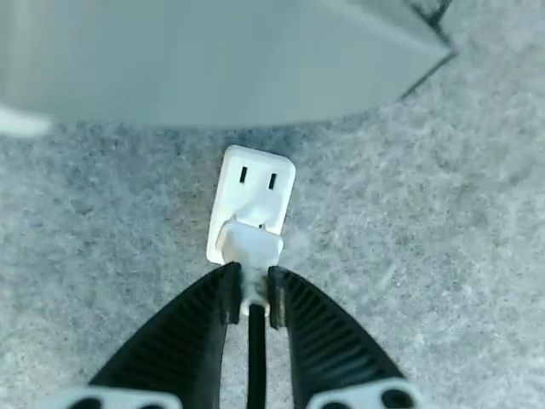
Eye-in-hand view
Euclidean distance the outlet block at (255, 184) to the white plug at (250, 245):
3 cm
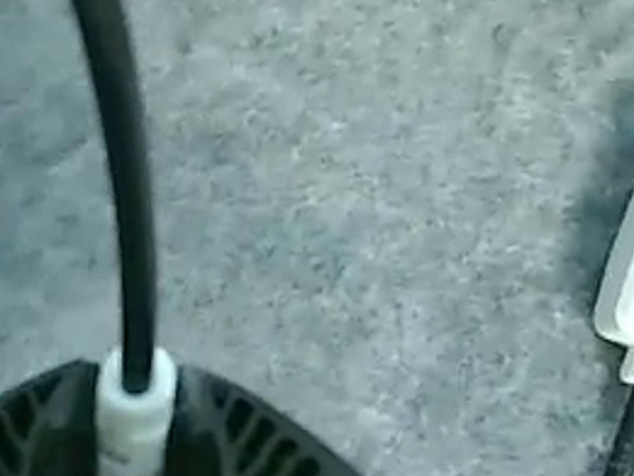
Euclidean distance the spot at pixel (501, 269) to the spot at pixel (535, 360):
2 cm
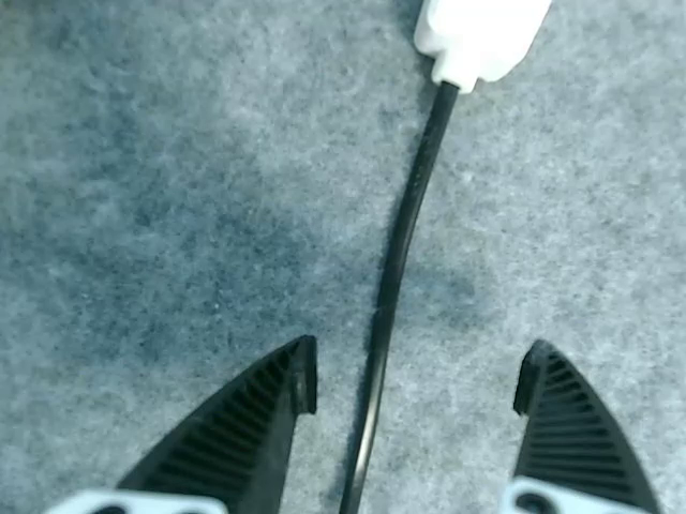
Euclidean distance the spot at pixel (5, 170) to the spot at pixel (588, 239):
16 cm
